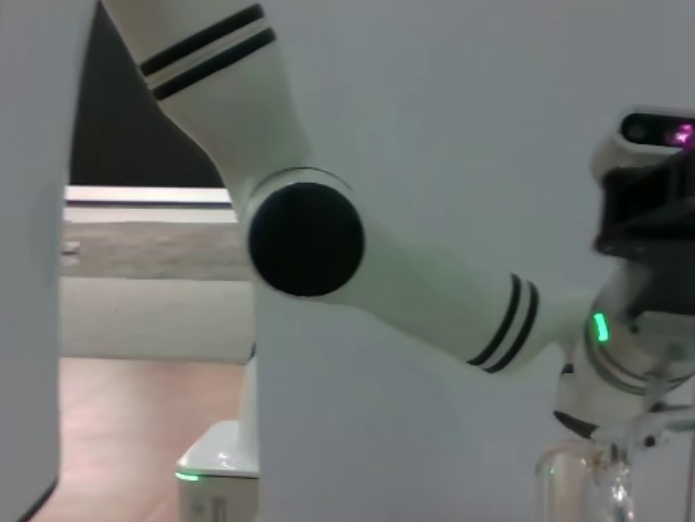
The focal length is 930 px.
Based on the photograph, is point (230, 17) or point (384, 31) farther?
point (384, 31)

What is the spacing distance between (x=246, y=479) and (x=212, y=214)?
109.78 inches

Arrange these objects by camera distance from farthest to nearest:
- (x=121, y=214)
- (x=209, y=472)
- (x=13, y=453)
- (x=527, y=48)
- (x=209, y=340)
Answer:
(x=121, y=214)
(x=209, y=340)
(x=209, y=472)
(x=527, y=48)
(x=13, y=453)

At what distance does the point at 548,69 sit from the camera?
29.64 inches

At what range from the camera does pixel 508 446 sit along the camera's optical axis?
0.809 metres

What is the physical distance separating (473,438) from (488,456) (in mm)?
21

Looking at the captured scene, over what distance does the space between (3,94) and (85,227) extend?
464.5cm

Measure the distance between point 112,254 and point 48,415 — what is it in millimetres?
4400

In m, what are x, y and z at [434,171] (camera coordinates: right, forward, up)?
(0.074, 0.786, 0.076)

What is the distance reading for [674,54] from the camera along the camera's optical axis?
2.403ft

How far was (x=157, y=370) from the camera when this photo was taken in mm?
3661

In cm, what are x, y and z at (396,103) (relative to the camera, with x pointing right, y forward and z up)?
(4.1, 78.0, 13.1)

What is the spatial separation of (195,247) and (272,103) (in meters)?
4.186

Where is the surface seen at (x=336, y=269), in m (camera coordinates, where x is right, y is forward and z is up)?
(-0.005, 0.432, -0.004)

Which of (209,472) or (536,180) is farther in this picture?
(209,472)

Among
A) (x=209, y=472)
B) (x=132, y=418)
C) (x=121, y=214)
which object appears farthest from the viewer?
(x=121, y=214)

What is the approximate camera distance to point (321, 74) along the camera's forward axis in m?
0.784

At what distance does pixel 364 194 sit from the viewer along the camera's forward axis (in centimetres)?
80.0

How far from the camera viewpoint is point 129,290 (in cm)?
420.5

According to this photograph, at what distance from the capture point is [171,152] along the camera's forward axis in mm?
4769

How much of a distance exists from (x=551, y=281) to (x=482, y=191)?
0.097m

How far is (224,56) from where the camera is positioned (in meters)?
0.444

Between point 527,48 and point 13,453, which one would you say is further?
point 527,48
